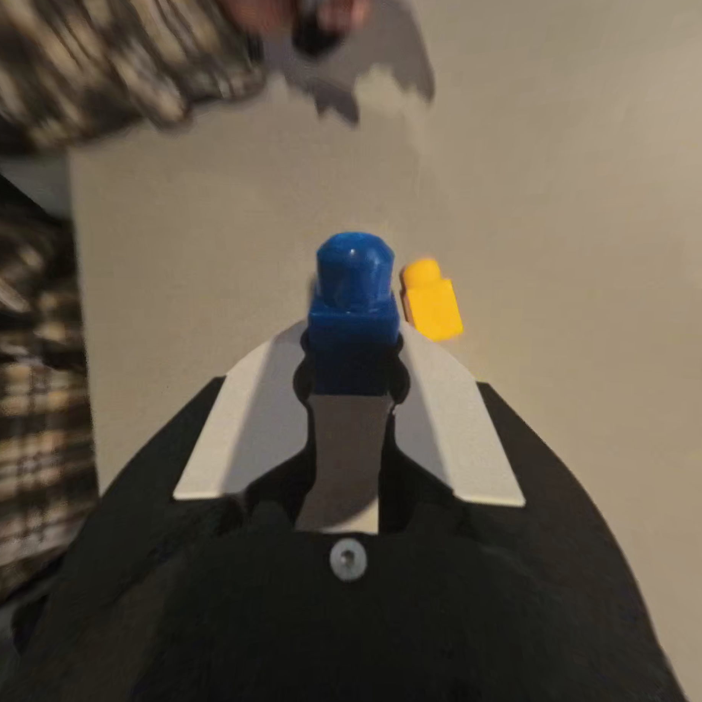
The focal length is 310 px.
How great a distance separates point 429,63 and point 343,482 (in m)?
0.356

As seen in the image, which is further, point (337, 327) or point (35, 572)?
point (35, 572)

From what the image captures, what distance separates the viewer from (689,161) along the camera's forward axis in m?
0.236

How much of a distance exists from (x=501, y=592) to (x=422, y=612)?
0.013m

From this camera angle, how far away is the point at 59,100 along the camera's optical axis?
24.5 centimetres

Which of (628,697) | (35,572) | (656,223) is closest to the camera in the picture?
(628,697)

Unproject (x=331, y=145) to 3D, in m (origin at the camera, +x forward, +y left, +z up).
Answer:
(0.261, 0.017, 0.175)

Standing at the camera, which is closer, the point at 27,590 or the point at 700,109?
the point at 700,109

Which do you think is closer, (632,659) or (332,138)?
(632,659)

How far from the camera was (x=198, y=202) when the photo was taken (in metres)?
0.266

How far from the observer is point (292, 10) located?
207 millimetres

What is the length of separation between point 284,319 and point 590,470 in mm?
259

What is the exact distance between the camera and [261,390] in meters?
0.088

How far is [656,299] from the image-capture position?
0.758 ft

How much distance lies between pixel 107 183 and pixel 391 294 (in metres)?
0.311

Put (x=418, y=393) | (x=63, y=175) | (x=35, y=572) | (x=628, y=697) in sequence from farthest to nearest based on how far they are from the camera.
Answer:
1. (x=63, y=175)
2. (x=35, y=572)
3. (x=418, y=393)
4. (x=628, y=697)

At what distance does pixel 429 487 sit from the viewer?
66mm

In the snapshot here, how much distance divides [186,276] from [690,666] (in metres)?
0.473

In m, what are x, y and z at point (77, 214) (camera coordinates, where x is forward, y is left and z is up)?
(0.273, 0.245, 0.123)

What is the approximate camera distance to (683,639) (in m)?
0.217

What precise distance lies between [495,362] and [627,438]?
0.354 ft

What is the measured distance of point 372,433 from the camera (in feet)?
0.791

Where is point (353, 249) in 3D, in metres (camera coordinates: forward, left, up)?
(0.099, -0.001, 0.033)
